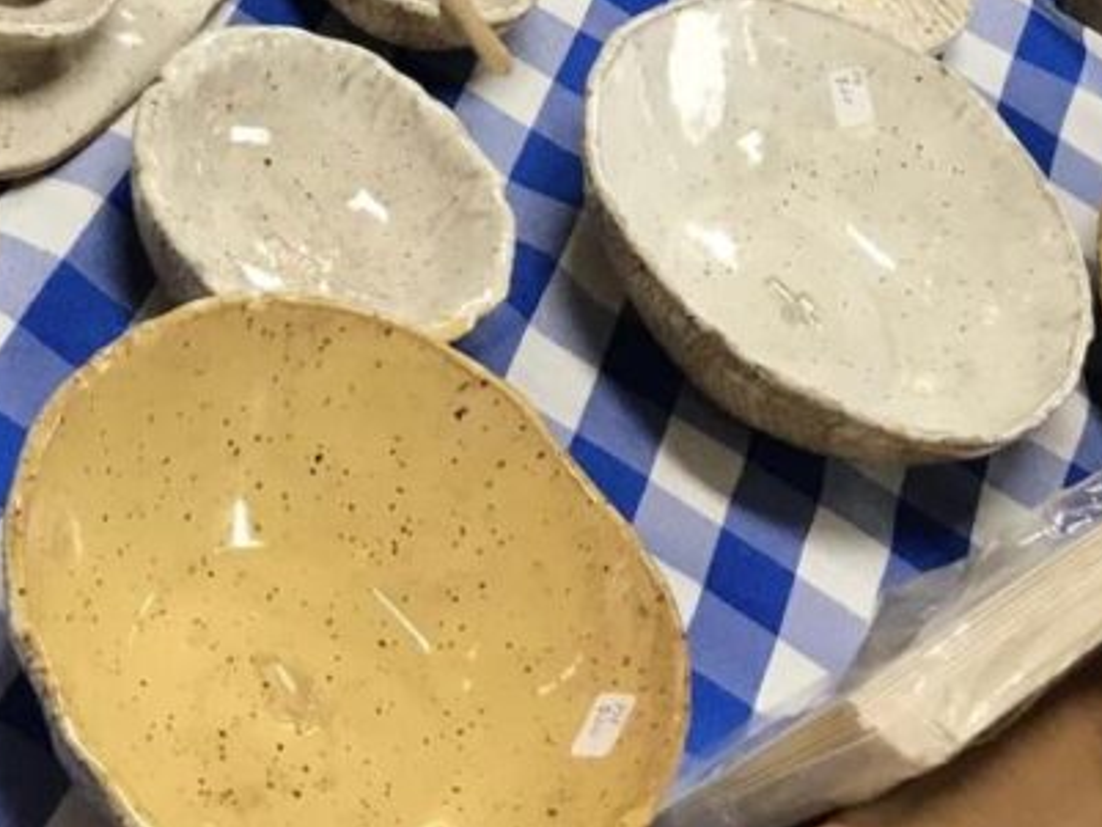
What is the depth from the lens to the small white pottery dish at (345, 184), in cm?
105.5
